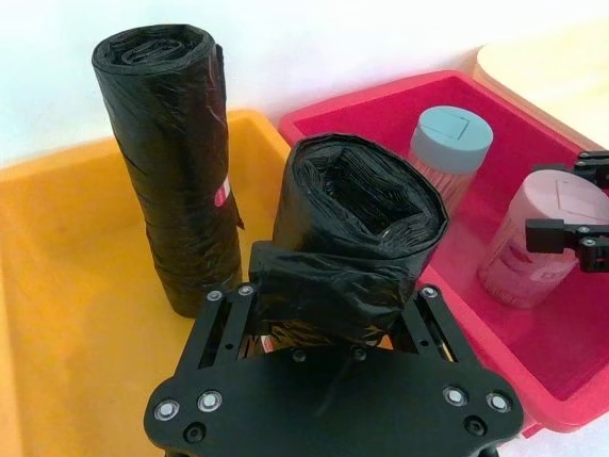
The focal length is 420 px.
> the spot at (x=484, y=186) or the yellow bin at (x=31, y=281) nearer to camera
The yellow bin at (x=31, y=281) is nearer.
> For the spot at (x=178, y=410) and the slimmer black roll at (x=174, y=163), which is farther from the camera?
Looks like the slimmer black roll at (x=174, y=163).
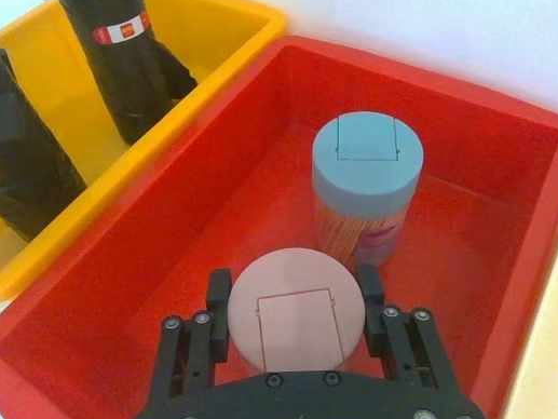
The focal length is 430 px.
> the pink-lidded jar at (x=297, y=323) or the blue-lidded jar at (x=368, y=177) nearer to camera
The pink-lidded jar is nearer.
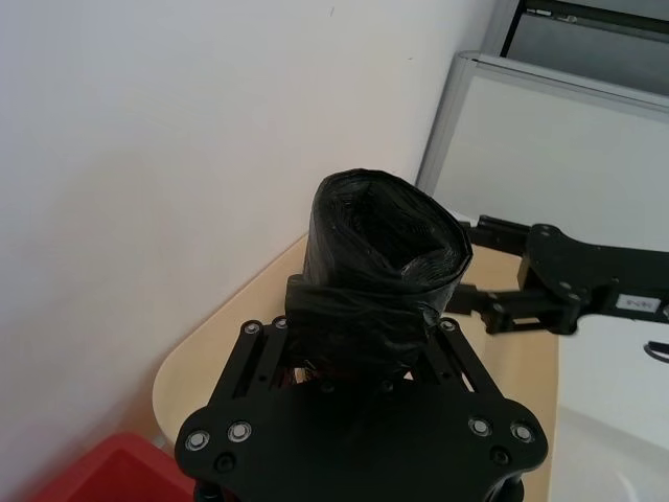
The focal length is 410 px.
> the spot at (x=556, y=191) or the spot at (x=510, y=450) nearer to camera
The spot at (x=510, y=450) is nearer.
